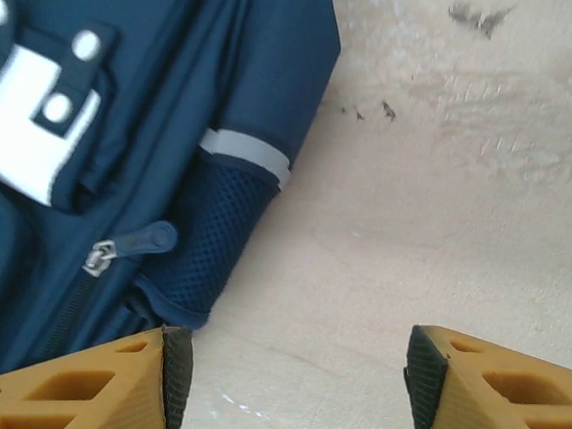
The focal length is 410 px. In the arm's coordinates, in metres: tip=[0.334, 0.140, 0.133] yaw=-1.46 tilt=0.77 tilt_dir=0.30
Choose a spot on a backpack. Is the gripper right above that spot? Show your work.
Backpack: pixel (121, 108)
Going straight down, the gripper lands at: (345, 337)
Offset right in the picture ≈ -0.089 m
Offset up in the picture ≈ 0.098 m
Picture right, in the arm's axes = (cos(yaw), sin(yaw)) = (cos(-1.46), sin(-1.46)) = (0.111, -0.994)
Picture up, in the arm's axes = (-sin(yaw), cos(yaw)) = (0.994, 0.111)
Move = offset right * picture right + offset up * picture up = -0.089 * (0.111, -0.994) + 0.098 * (0.994, 0.111) = (0.088, 0.099) m
Goal = tip + move = (0.334, 0.140) + (0.088, 0.099) = (0.422, 0.239) m
Distance to move = sqrt(0.088^2 + 0.099^2) = 0.132 m
Lined up (within 0.02 m)? 0.132 >= 0.02, so no
